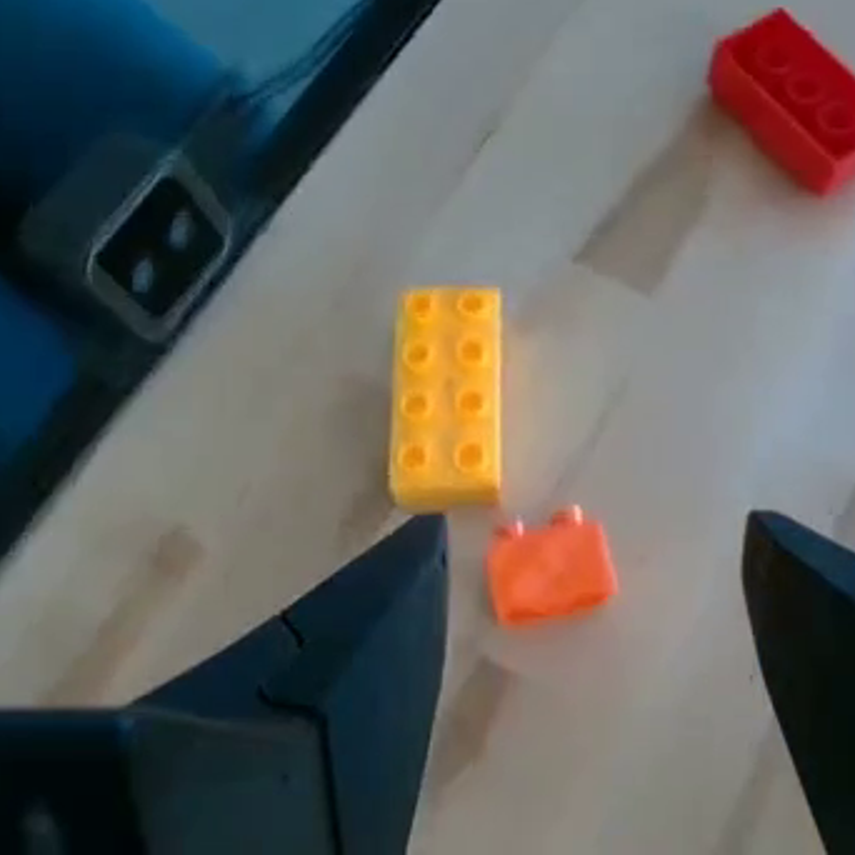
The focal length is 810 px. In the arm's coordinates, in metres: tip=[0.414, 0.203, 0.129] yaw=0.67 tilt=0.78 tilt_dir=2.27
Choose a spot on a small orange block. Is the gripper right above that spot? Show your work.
Small orange block: at (553, 578)
Going straight down, the gripper lands at: (576, 663)
Error right in the picture ≈ -0.006 m
Error up in the picture ≈ 0.018 m
Picture right, in the arm's axes = (cos(yaw), sin(yaw)) = (cos(0.67), sin(0.67)) = (0.784, 0.621)
Picture up, in the arm's axes = (-sin(yaw), cos(yaw)) = (-0.621, 0.784)
Move = error right × picture right + error up × picture up = -0.006 × (0.784, 0.621) + 0.018 × (-0.621, 0.784) = (-0.016, 0.010) m
New position = tip + move = (0.414, 0.203) + (-0.016, 0.010) = (0.398, 0.213) m
Distance to move = √((-0.016)² + 0.010²) = 0.019 m
Lined up (within 0.02 m)? 0.019 < 0.02, so yes
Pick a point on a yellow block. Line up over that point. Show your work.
Yellow block: at (448, 321)
Going straight down, the gripper lands at: (576, 663)
Error right in the picture ≈ -0.038 m
Error up in the picture ≈ 0.098 m
Picture right, in the arm's axes = (cos(yaw), sin(yaw)) = (cos(0.67), sin(0.67)) = (0.784, 0.621)
Picture up, in the arm's axes = (-sin(yaw), cos(yaw)) = (-0.621, 0.784)
Move = error right × picture right + error up × picture up = -0.038 × (0.784, 0.621) + 0.098 × (-0.621, 0.784) = (-0.091, 0.053) m
New position = tip + move = (0.414, 0.203) + (-0.091, 0.053) = (0.323, 0.256) m
Distance to move = √((-0.091)² + 0.053²) = 0.105 m
Lined up already (within 0.02 m)? 0.105 ≥ 0.02, so no
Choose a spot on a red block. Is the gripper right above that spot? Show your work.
Red block: at (816, 118)
Going straight down, the gripper lands at: (576, 663)
Error right in the picture ≈ 0.084 m
Error up in the picture ≈ 0.175 m
Picture right, in the arm's axes = (cos(yaw), sin(yaw)) = (cos(0.67), sin(0.67)) = (0.784, 0.621)
Picture up, in the arm's axes = (-sin(yaw), cos(yaw)) = (-0.621, 0.784)
Move = error right × picture right + error up × picture up = 0.084 × (0.784, 0.621) + 0.175 × (-0.621, 0.784) = (-0.043, 0.189) m
New position = tip + move = (0.414, 0.203) + (-0.043, 0.189) = (0.371, 0.392) m
Distance to move = √((-0.043)² + 0.189²) = 0.194 m
Lined up (within 0.02 m)? 0.194 ≥ 0.02, so no
